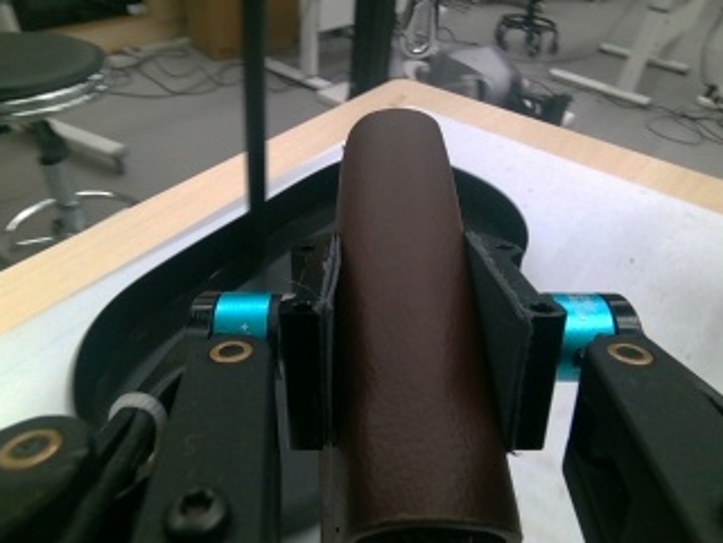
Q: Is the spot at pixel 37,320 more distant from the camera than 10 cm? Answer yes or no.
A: Yes.
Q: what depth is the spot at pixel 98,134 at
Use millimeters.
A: 1656
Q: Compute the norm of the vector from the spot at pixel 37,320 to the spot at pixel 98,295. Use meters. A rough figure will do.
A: 0.03
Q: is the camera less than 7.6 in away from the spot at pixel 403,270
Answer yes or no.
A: Yes.
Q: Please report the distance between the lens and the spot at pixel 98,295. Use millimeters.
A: 280
